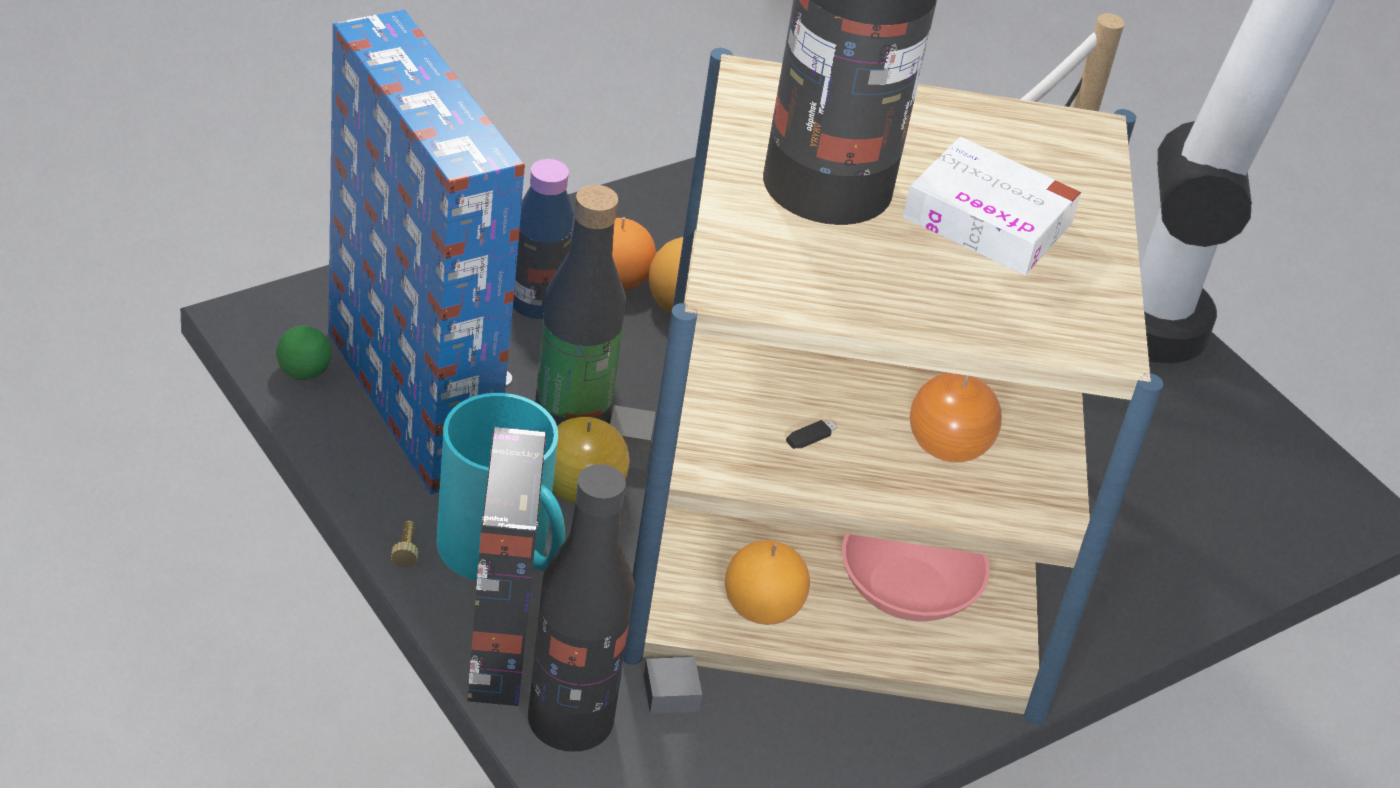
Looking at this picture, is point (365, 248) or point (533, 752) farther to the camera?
point (365, 248)

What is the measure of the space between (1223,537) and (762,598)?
1.357ft

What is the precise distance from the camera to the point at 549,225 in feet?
5.90

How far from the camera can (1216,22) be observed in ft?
11.72

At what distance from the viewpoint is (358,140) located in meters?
1.64

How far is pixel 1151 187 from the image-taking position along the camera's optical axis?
3219 mm

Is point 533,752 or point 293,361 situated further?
point 293,361

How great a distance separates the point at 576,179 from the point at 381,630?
85.6 cm

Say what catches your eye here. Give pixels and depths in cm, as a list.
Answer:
- box [992, 205]: 146.1 cm
- block [635, 433]: 172.8 cm

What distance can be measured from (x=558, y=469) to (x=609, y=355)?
9.4 cm

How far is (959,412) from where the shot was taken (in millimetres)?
1504

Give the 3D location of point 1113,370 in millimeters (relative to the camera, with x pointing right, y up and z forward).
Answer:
(257, 15, 1397)

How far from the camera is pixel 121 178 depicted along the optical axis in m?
2.95

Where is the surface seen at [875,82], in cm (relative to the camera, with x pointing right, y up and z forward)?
(10.9, 19.3, 139.7)

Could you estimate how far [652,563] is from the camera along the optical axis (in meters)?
1.53

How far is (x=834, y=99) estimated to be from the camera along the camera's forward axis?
1.41m

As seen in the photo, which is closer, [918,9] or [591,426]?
[918,9]

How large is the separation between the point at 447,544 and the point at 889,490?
0.34 metres
